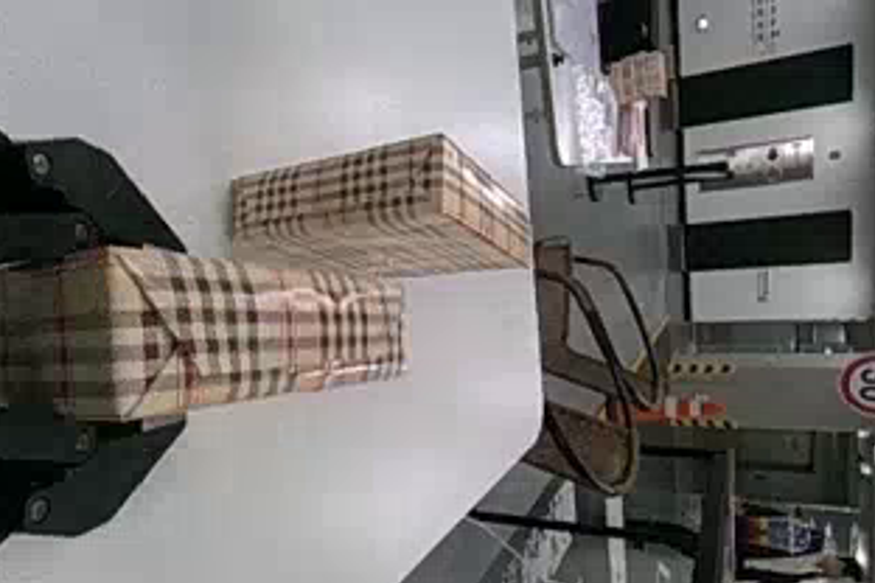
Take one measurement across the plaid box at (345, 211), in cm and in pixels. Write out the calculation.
Actual span ~ 12.4 cm
Endpoints: (234, 220), (511, 199)
Apparent span = sqrt((511 - 234)**2 + (220 - 199)**2) = 278 px
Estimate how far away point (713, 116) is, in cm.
891.7
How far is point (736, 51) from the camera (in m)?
8.612
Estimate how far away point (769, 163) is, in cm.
872.6
